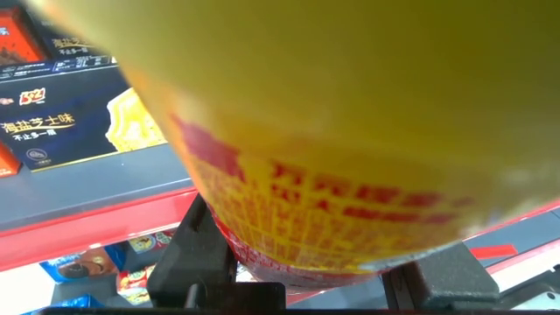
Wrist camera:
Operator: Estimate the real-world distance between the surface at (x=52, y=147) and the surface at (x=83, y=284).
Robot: Just about 420 millimetres.
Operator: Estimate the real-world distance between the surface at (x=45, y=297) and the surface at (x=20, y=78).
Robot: Just about 511 millimetres.
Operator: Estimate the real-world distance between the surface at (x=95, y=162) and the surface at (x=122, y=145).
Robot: Just about 34 millimetres.
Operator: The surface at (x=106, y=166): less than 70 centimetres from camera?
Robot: yes
